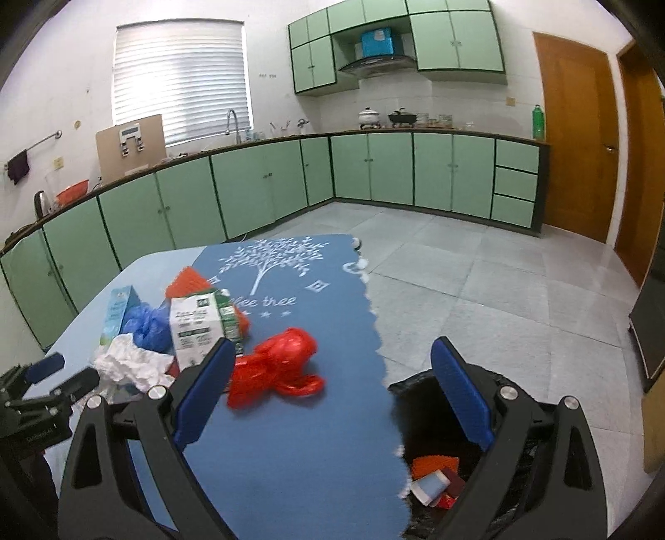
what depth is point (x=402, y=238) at 1.73 m
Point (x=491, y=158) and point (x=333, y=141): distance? 1.59 m
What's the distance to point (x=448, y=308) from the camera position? 1.04 m
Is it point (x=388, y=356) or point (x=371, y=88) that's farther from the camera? point (x=371, y=88)
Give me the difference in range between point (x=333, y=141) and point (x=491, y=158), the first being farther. 0.87 m
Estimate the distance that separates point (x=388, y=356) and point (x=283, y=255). 0.59 m
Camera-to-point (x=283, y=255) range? 0.46 m
